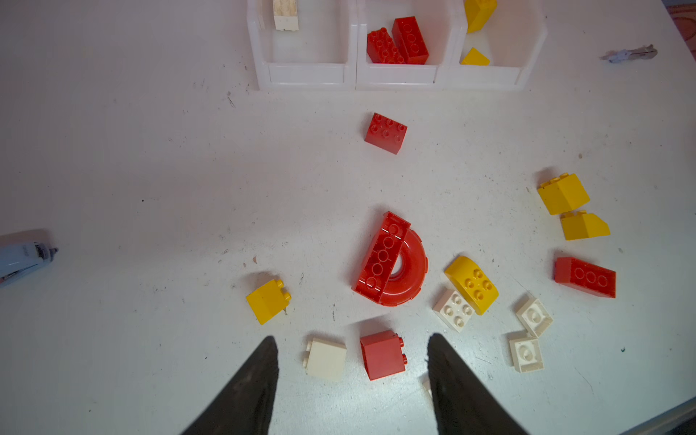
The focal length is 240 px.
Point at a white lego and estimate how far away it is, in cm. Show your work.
Location: (324, 361)
Edges: (307, 355), (344, 363)
Apparent span = sqrt((344 - 307)**2 + (363 - 355)**2) = 38 px
True span ~ 3.9 cm
Distance from the camera = focal length * true span / apparent span = 240 * 3.9 / 38 = 24.6 cm
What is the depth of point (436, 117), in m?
0.35
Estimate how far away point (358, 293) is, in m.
0.27
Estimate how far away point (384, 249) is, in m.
0.29
